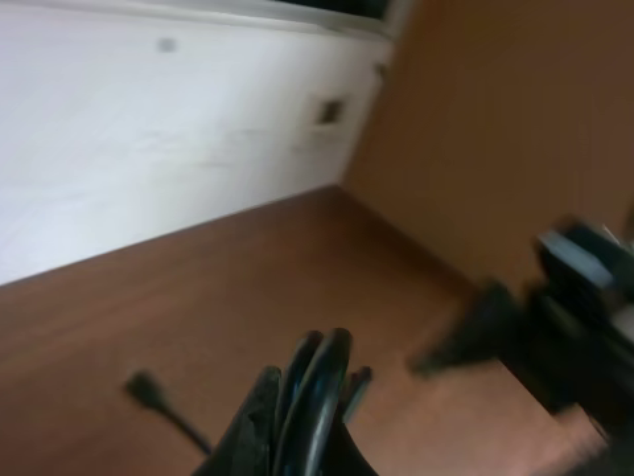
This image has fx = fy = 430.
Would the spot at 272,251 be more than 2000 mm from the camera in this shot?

No

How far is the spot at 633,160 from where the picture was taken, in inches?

Estimated at 29.5 in.

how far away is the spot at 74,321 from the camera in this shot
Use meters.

Somewhere near 0.558 m.

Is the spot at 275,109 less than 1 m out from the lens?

Yes

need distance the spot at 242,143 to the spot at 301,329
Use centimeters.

Looks like 34.3 cm.

